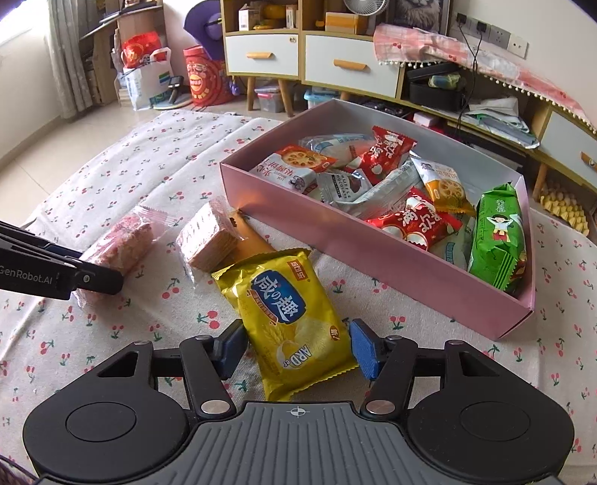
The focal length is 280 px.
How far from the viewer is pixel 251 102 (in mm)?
1208

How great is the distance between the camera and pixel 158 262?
0.662 feet

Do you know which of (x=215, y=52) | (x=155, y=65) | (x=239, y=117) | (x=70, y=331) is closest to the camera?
(x=70, y=331)

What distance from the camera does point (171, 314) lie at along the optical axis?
0.171 meters

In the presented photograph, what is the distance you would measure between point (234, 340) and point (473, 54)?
103.8 cm

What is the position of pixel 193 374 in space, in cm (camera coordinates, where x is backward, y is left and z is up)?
(-6.7, 2.9, -3.6)

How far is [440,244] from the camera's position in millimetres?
193

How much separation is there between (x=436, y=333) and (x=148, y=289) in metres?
0.205

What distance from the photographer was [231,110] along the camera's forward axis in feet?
4.066

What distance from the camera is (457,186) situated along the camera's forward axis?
213mm

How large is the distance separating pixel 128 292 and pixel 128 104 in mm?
1987

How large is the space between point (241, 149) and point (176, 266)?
0.108m

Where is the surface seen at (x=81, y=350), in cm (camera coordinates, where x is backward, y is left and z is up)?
(-14.6, 15.7, -7.5)

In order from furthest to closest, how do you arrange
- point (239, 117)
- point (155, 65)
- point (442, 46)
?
1. point (155, 65)
2. point (442, 46)
3. point (239, 117)

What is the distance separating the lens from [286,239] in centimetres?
21.7

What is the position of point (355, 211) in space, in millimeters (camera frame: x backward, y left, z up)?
(-199, -41, 22)

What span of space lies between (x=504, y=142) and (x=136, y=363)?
3.590ft

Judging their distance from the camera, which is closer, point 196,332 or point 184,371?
point 184,371

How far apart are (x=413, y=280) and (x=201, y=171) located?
0.238 meters

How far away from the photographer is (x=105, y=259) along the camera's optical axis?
0.169 m

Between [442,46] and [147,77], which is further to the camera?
[147,77]

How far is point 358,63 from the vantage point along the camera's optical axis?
831 mm

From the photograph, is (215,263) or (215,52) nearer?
(215,263)
